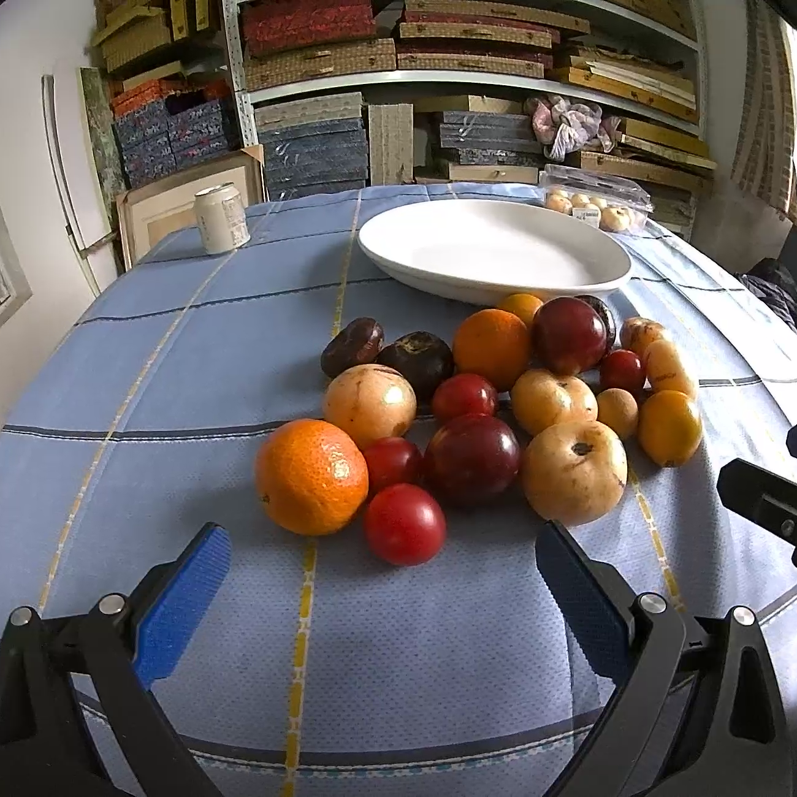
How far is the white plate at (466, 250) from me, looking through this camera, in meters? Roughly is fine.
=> 0.35 meters
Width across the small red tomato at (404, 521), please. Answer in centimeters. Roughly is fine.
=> 3 centimeters
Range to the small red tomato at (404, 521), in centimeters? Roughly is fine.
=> 13 centimeters
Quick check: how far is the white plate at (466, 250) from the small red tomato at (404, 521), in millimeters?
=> 307 millimeters
